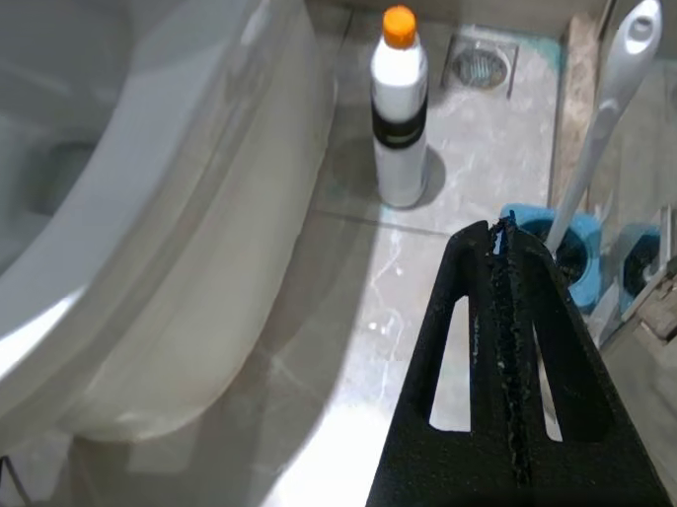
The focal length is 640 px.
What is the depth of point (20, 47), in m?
0.53
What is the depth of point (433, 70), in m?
0.92
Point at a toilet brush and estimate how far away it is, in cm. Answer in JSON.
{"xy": [613, 108], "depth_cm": 42.7}
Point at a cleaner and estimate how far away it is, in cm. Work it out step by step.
Pixel: (401, 108)
Endpoints: (371, 107), (426, 107)
Size in the image = 426 - 371 = 55 px
Physical size: about 5.7 cm
Distance = focal length * physical size / size in the image = 640 * 5.7 / 55 = 66.3 cm
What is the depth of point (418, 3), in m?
0.94
